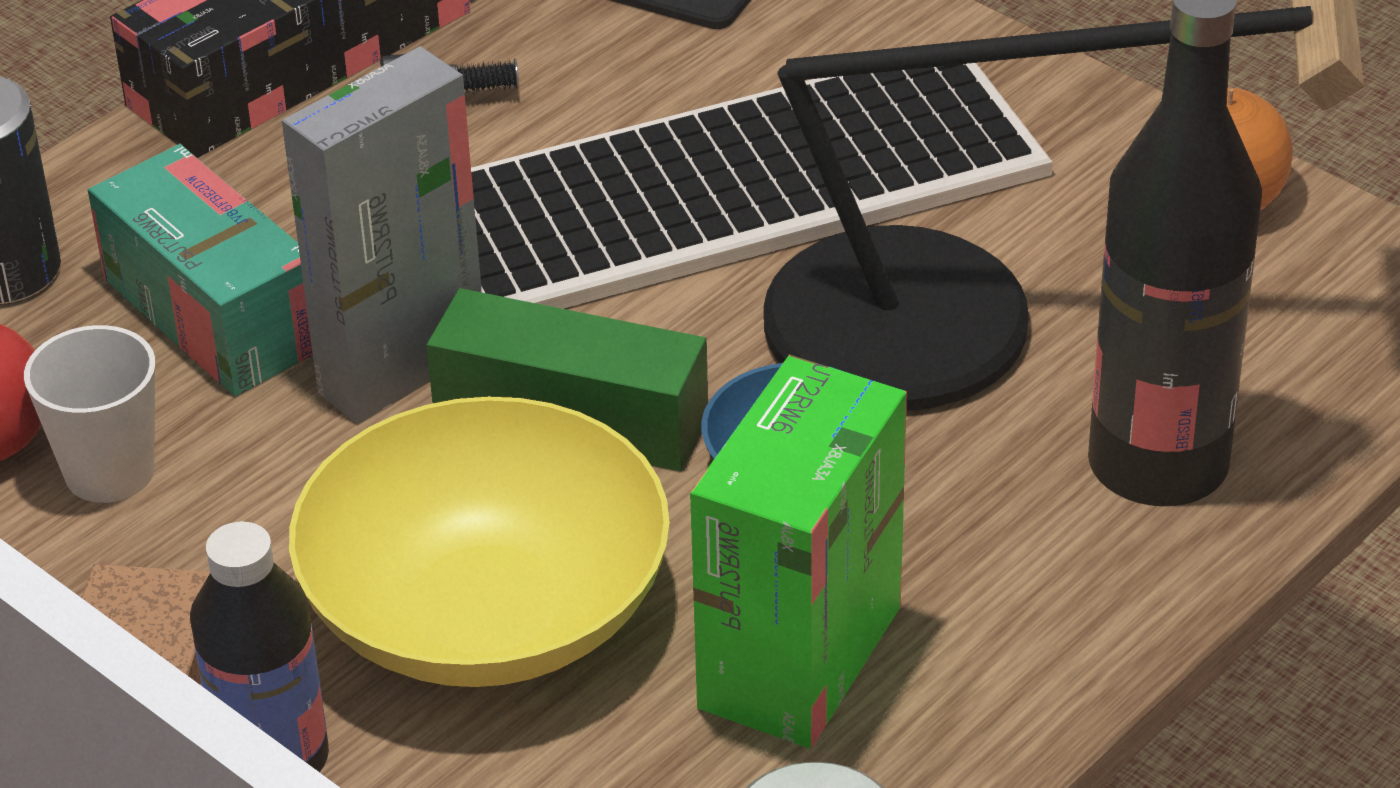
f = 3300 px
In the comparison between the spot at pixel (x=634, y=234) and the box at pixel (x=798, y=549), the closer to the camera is the box at pixel (x=798, y=549).
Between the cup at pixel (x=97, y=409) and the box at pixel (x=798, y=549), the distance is 1.3 ft.
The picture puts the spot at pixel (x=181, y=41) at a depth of 6.4 ft.
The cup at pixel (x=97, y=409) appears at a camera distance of 5.6 ft.
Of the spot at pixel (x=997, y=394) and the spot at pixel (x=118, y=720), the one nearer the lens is the spot at pixel (x=118, y=720).
